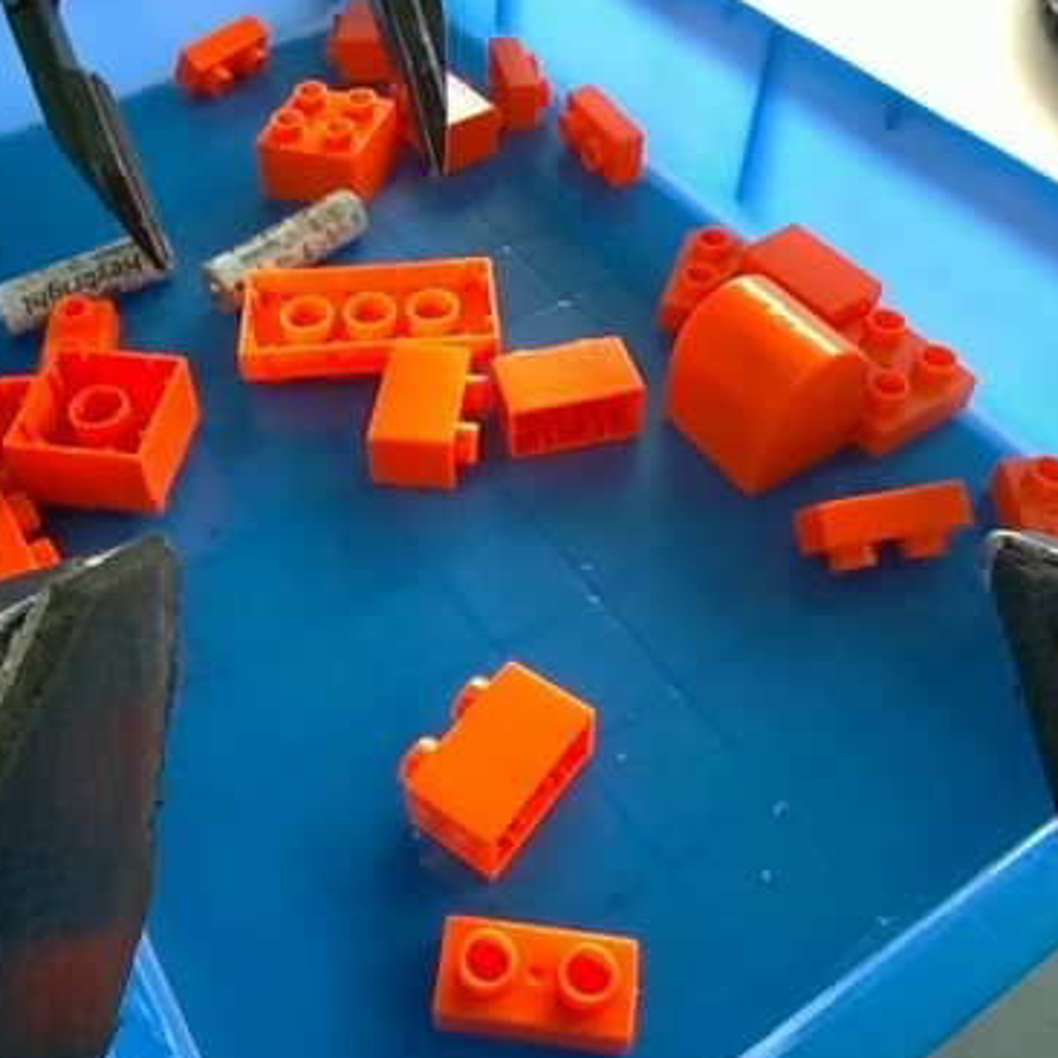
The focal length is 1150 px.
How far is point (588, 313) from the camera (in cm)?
28.6
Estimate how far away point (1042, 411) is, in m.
0.244
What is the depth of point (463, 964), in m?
0.170
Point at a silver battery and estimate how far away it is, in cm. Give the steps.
Pixel: (302, 238)
Endpoints: (208, 292), (362, 205)
Apparent span = √((362 - 208)² + (292 - 205)²) = 177 px
Physical span ≈ 4.7 cm
Depth = focal length · physical span / apparent span = 1150 · 4.7 / 177 = 30.5 cm
